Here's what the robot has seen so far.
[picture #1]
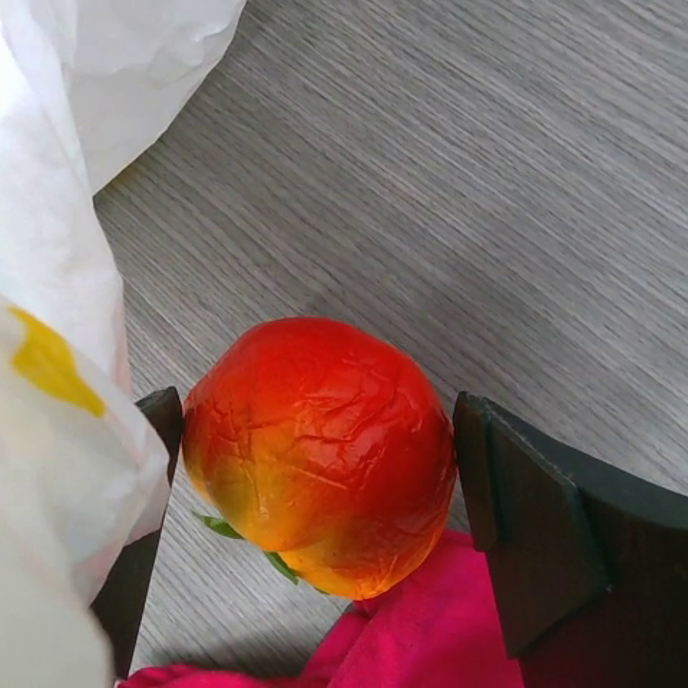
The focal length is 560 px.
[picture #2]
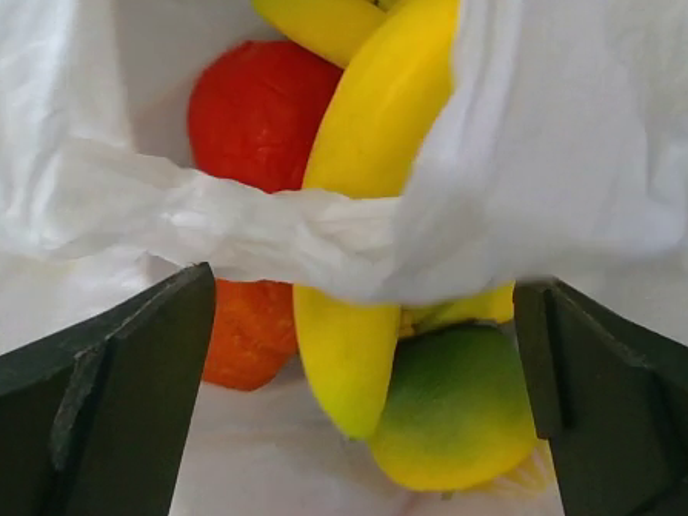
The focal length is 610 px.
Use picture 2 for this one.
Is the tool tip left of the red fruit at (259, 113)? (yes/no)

no

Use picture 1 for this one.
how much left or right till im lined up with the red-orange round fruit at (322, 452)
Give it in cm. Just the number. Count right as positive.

0.1

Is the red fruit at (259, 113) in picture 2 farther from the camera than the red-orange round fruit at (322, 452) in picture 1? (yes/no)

yes

